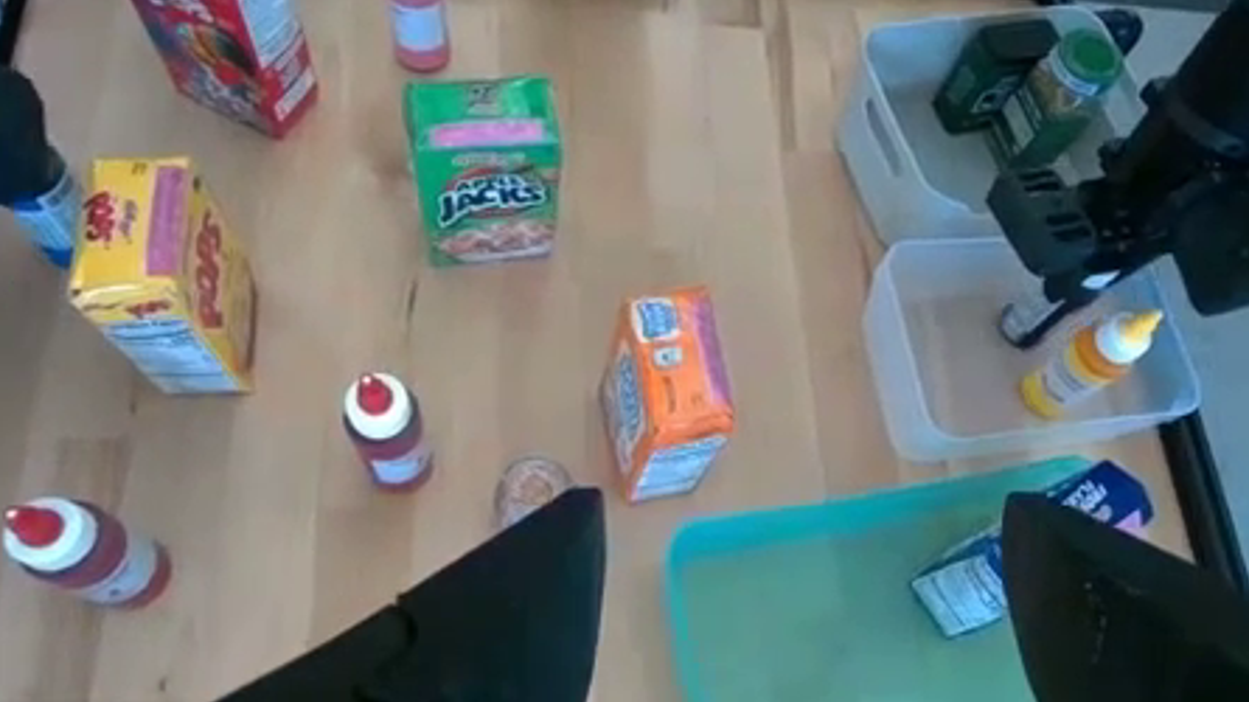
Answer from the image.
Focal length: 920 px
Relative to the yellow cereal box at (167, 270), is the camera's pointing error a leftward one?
no
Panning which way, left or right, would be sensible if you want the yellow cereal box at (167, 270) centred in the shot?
left
